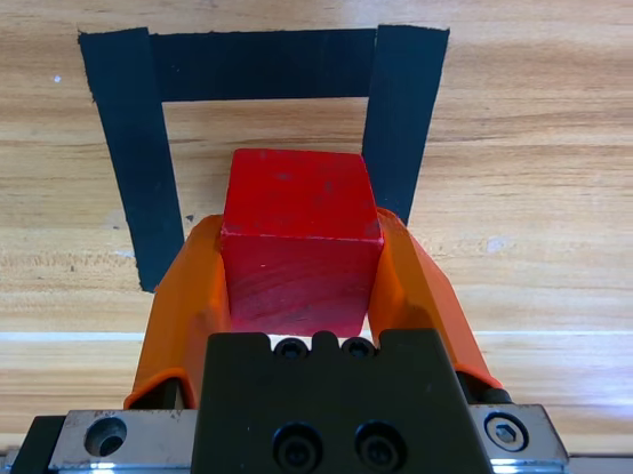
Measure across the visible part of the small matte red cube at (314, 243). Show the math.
True size ≈ 4.1 cm
Opposite edges: (220, 239), (381, 246)
Size in pixels = √((381 − 220)² + (246 − 239)²) = 161 px
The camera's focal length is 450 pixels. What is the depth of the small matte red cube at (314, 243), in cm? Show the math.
Depth = focal length × true size / size in pixels = 450 × 4.1 / 161 = 11.5 cm
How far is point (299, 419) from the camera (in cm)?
6.7
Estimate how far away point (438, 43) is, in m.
0.124
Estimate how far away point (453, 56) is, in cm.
12.7
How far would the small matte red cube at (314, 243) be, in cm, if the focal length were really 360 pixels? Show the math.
Depth = focal length × true size / size in pixels = 360 × 4.1 / 161 = 9.2 cm
